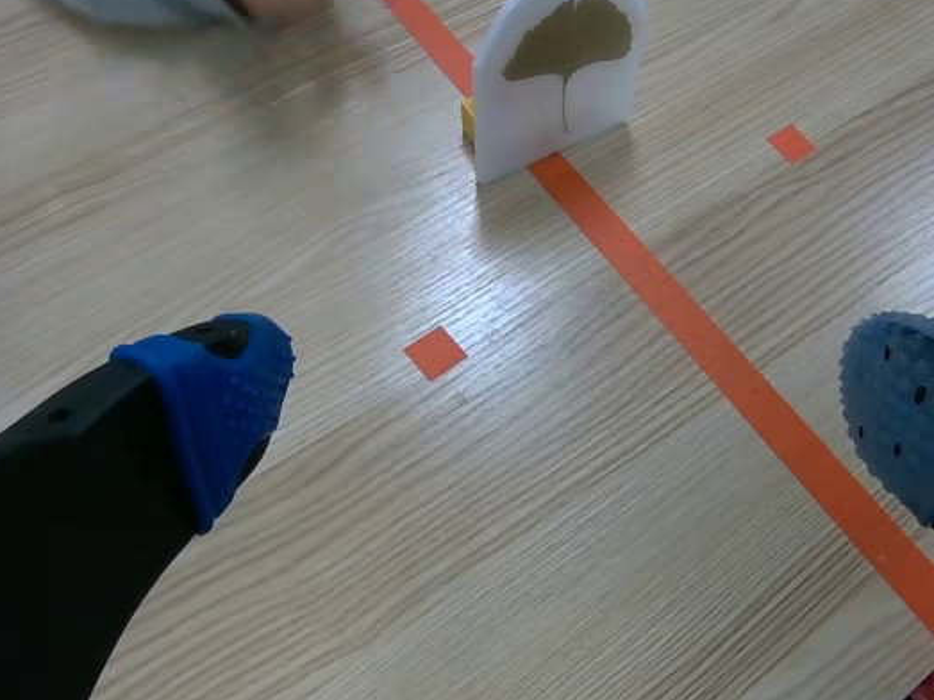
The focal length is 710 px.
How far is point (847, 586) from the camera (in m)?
0.264
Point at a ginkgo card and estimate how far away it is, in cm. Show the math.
Location: (559, 61)
Endpoints: (474, 96), (646, 18)
Size in the image = √((646 − 474)² + (96 − 18)²) = 189 px
Physical size ≈ 8.3 cm
Distance from the camera = focal length × physical size ÷ size in the image = 710 × 8.3 ÷ 189 = 31.2 cm
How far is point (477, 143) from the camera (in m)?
0.324
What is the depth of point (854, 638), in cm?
25.6
